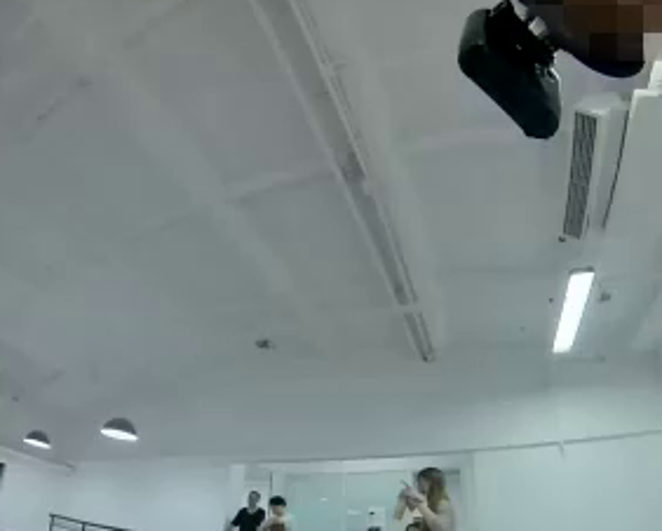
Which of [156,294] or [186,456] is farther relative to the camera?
[186,456]

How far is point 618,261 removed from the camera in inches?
104.18

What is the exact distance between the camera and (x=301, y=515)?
16.768 feet

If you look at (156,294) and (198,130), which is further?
(156,294)

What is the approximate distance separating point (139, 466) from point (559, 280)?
6.789 metres

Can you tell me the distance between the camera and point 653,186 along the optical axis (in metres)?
1.929

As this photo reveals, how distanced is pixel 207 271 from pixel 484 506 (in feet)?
13.027

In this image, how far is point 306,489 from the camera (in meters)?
5.386

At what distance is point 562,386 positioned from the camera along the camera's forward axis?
347.8cm

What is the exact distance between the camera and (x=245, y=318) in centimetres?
418.2

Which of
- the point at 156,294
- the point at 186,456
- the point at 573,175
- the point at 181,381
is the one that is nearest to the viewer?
the point at 573,175

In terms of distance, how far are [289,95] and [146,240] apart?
1.954 meters

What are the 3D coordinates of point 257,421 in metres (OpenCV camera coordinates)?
(-1.078, 2.083, 4.538)

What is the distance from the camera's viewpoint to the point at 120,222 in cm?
323.7

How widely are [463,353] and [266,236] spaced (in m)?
2.737

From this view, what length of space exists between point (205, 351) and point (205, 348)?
2.90 inches

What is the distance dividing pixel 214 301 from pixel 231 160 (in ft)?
5.807

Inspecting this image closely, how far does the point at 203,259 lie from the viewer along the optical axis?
11.639 ft

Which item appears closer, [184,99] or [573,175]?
[573,175]

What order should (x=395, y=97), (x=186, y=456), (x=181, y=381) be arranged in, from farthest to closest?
(x=181, y=381), (x=186, y=456), (x=395, y=97)

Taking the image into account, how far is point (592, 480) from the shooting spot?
273.8cm

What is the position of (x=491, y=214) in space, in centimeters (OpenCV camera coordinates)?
(126.1, -45.8, 276.2)

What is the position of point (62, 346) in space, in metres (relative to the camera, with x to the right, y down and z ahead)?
(-3.964, 0.893, 4.612)
